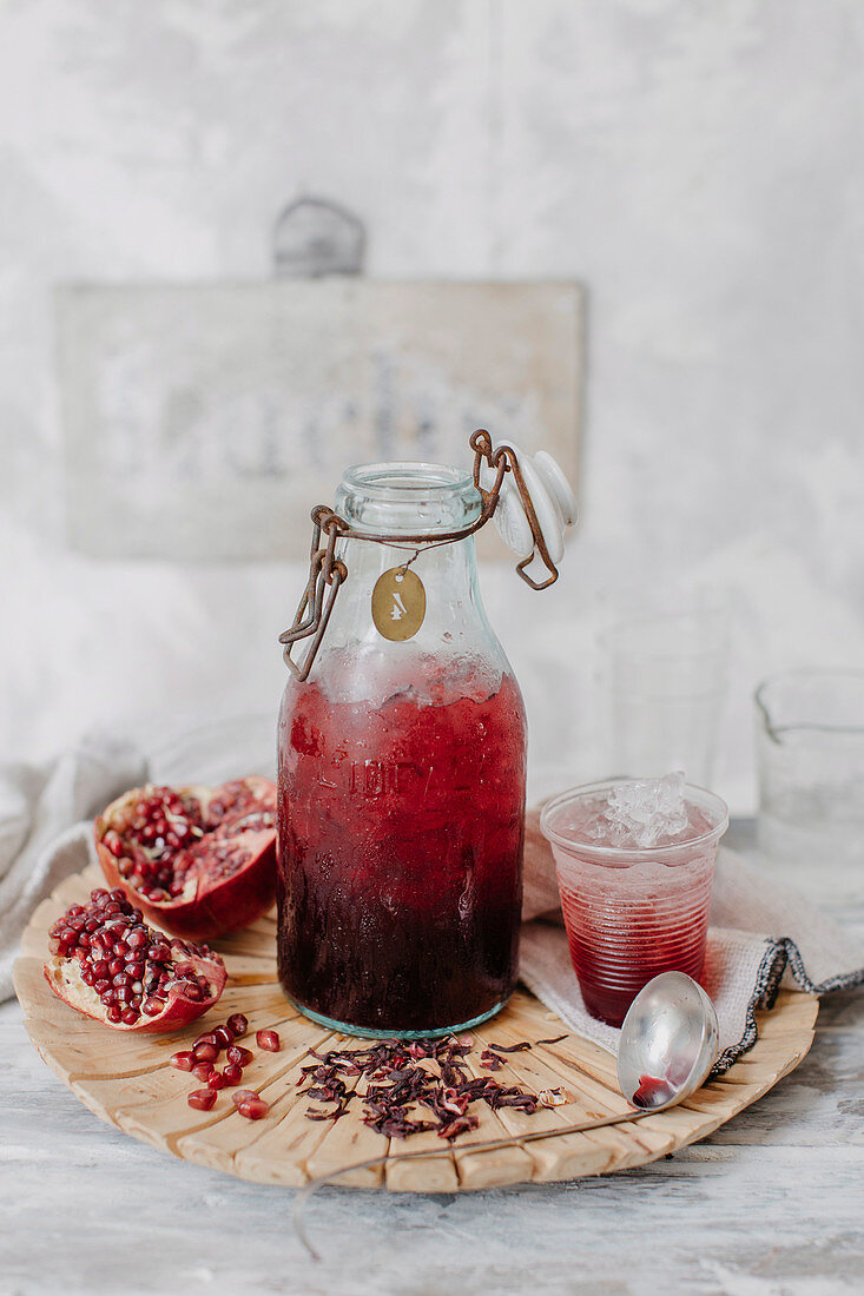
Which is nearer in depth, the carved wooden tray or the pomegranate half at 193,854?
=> carved wooden tray
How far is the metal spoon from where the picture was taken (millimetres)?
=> 717
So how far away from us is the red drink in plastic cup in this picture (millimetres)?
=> 754
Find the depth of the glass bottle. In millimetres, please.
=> 738
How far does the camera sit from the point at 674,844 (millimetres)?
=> 753
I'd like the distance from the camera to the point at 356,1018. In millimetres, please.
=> 762
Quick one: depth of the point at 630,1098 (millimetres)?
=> 716
